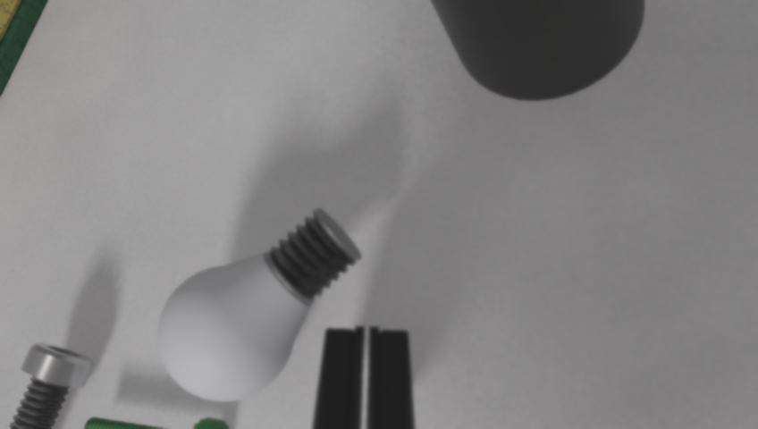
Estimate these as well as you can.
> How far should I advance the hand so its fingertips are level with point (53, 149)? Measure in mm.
Depth-wise, along the approach, point (53, 149) lies in front of the fingers by 68 millimetres.
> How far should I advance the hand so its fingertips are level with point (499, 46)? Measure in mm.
Depth-wise, along the approach, point (499, 46) lies in front of the fingers by 19 millimetres.
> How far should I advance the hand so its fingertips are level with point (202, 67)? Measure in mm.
Depth-wise, along the approach, point (202, 67) lies in front of the fingers by 66 millimetres.
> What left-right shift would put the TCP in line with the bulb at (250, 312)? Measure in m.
With respect to the gripper tips, the lateral displacement of the bulb at (250, 312) is 0.018 metres left.
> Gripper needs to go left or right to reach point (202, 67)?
In this image, point (202, 67) sits on the gripper's left.
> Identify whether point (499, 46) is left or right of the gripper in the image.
Measured against the claw, point (499, 46) lies right.
